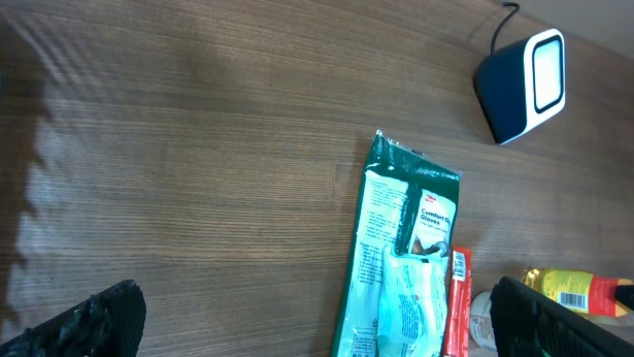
Check whether the distance from the camera to the spot at pixel <385, 291> exceeds 0.77 m. Reply YES or NO. NO
The spot at pixel <441, 170> and the spot at pixel <112, 110>: which one is nearer to the camera? the spot at pixel <112, 110>
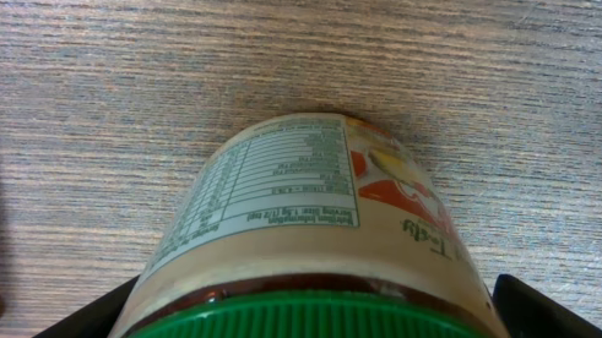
Check whether the distance from the camera to the spot at pixel <319, 9> exceeds 0.04 m. Reply YES or NO. YES
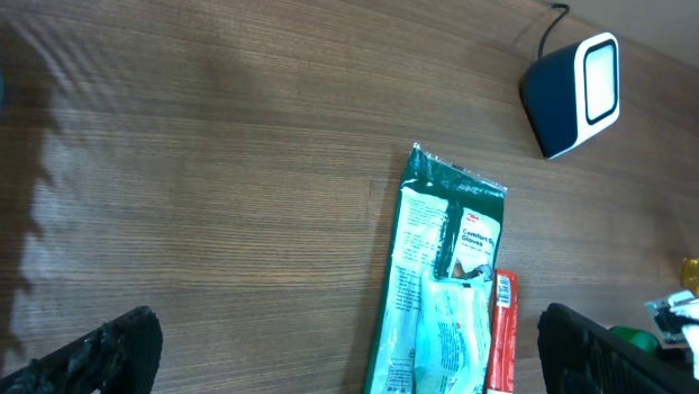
Check whether the distance from the camera to the spot at pixel <365, 275> exceeds 0.6 m. Reply YES or NO. NO
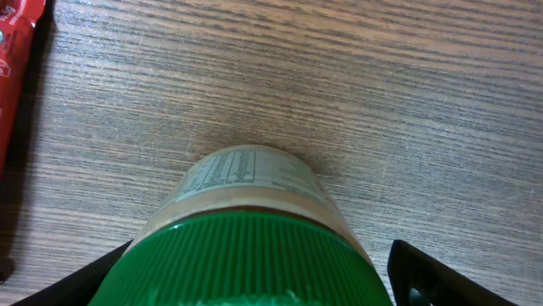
Check whether the distance from the camera to the spot at pixel <256, 214> exceeds 0.12 m. Reply YES or NO. NO
